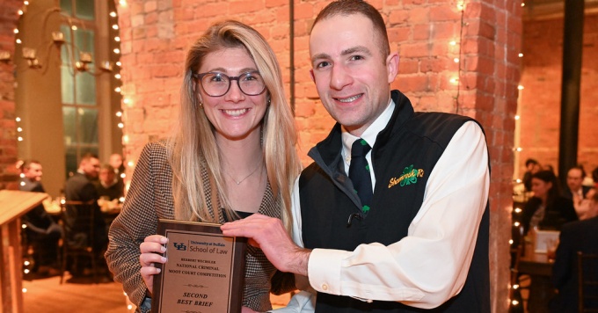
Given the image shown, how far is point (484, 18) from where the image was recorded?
3.41 m

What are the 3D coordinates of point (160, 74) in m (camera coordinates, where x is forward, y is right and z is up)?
(4.45, -1.08, 0.64)

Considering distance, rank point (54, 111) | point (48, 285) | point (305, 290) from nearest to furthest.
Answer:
point (305, 290), point (48, 285), point (54, 111)

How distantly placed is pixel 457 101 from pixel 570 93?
7.17 metres

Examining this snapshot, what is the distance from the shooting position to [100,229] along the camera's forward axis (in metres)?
7.80

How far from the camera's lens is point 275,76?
2.01m

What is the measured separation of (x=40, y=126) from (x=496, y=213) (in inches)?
382

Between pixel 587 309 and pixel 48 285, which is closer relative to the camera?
pixel 587 309

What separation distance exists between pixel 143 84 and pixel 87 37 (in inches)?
323

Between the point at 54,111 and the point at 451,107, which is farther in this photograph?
the point at 54,111

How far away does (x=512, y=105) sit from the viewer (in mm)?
3787

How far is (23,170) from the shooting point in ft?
25.9

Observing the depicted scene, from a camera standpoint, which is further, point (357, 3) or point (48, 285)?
point (48, 285)

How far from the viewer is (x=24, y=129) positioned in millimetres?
10727

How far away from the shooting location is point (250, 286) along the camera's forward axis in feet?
6.72

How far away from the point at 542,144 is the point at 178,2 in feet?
33.0

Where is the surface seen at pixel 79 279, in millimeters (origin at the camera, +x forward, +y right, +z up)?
(7730, -2971, -1661)

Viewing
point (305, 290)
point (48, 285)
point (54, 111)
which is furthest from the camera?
point (54, 111)

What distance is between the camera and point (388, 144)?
172 cm

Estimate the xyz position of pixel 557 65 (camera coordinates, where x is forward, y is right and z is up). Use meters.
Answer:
(12.16, 5.50, 1.94)

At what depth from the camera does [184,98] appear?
2.08 metres

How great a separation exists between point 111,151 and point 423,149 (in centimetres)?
1231

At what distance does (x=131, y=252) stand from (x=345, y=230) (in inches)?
32.8
